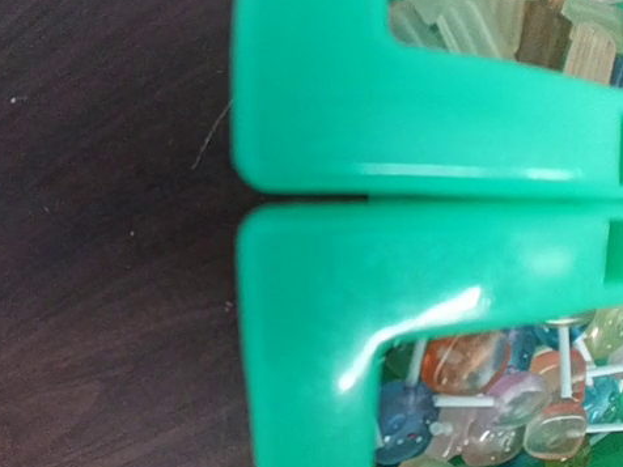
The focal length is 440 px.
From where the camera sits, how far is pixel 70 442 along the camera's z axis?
0.598 feet

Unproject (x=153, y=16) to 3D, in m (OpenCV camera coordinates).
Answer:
(-0.067, -0.093, 0.165)

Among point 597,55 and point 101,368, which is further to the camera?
point 101,368

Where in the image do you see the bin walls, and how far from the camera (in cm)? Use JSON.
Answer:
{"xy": [314, 314], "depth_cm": 4.3}

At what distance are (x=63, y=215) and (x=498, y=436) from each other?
0.613 ft

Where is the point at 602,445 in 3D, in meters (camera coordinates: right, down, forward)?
(0.120, 0.086, 0.140)

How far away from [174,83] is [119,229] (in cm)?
6.5

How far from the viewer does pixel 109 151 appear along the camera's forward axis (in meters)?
0.170

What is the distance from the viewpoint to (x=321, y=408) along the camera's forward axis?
45 millimetres

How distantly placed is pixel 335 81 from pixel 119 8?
17.5cm

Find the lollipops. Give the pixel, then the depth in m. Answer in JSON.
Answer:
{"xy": [498, 406], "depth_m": 0.110}

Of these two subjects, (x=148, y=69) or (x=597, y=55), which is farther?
(x=148, y=69)

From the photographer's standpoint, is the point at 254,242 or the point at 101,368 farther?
the point at 101,368

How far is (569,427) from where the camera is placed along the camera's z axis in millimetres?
118

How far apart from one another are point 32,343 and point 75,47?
139 mm

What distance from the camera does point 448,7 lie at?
0.318 feet

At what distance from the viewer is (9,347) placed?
0.585 ft

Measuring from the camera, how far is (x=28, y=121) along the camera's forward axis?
16.9 centimetres

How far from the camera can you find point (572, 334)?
0.381 ft
